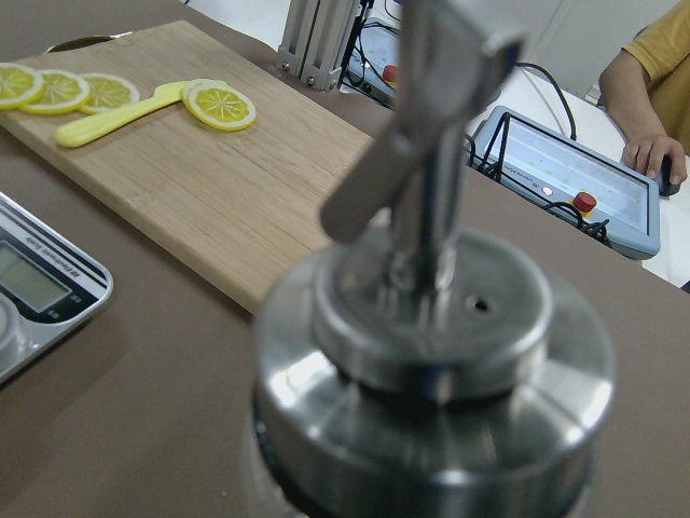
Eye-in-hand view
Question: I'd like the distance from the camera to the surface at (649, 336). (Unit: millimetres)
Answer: 438 mm

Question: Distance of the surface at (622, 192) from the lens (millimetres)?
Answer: 771 mm

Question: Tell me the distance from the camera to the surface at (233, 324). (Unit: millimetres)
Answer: 320 mm

